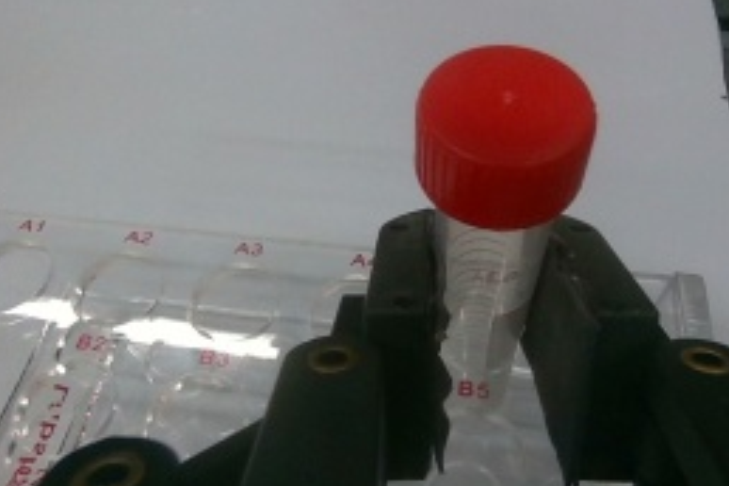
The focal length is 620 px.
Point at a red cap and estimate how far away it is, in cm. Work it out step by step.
Pixel: (504, 108)
Endpoints: (505, 46), (505, 227)
Span in pixels = 227 - 46 = 181 px
Actual span ≈ 1.9 cm
Depth = focal length × actual span / span in pixels = 620 × 1.9 / 181 = 6.5 cm
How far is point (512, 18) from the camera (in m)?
0.274
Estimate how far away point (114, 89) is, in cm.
25.4
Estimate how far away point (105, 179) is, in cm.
22.7
